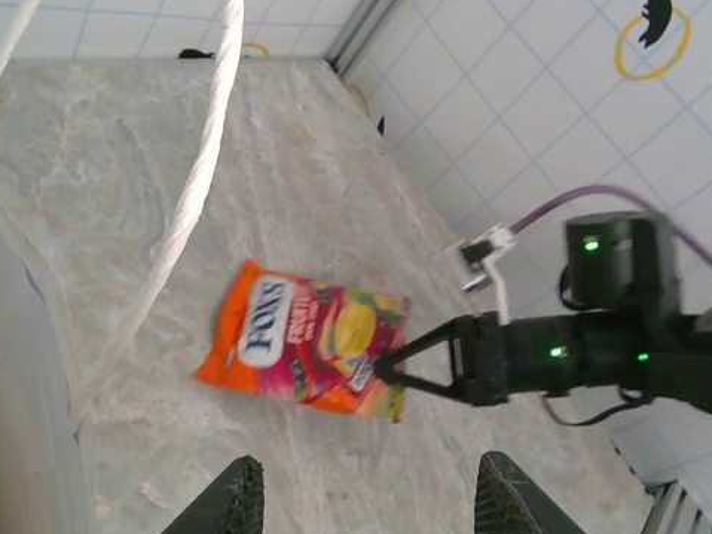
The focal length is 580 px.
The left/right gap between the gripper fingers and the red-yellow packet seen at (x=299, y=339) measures 53 millimeters to the left.
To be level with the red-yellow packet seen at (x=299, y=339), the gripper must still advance 322 millimeters.
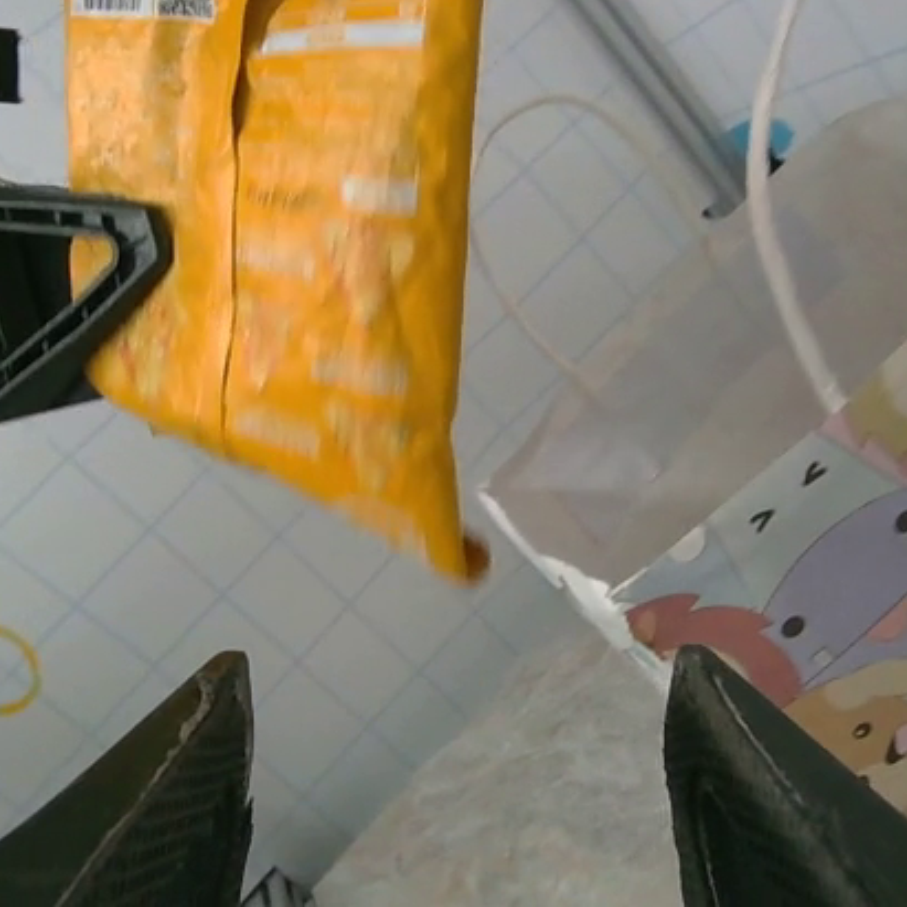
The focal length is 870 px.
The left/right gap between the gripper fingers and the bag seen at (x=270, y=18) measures 38 millimeters to the left.
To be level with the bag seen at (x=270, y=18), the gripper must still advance 115 millimeters.
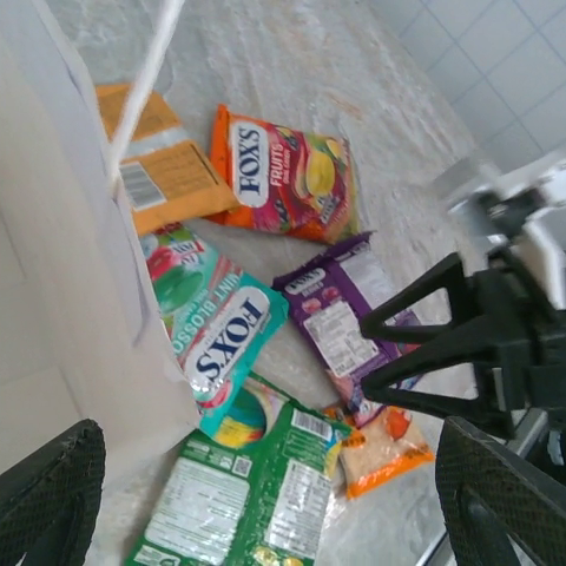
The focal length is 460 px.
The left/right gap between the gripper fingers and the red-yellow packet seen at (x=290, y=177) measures 23 millimeters to the right.
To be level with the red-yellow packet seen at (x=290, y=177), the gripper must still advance 388 millimeters.
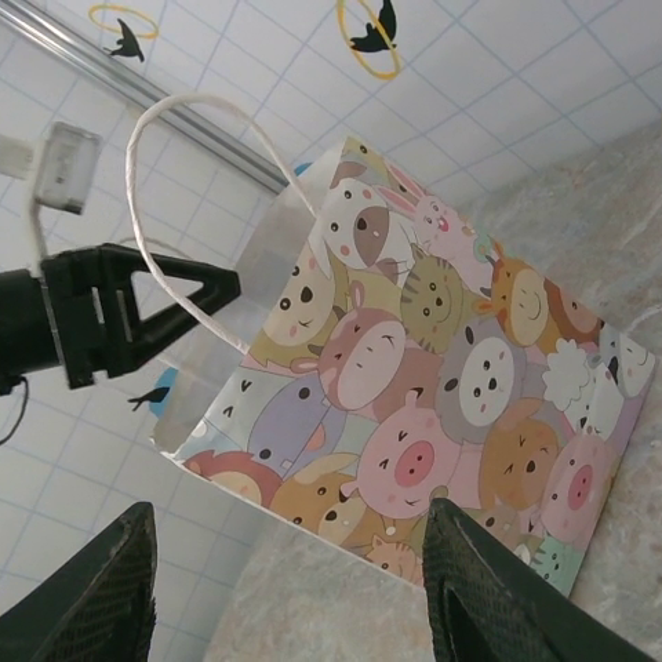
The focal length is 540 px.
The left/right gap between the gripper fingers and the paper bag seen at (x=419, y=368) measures 69 millimeters to the right.
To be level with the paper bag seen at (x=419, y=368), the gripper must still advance 176 millimeters.
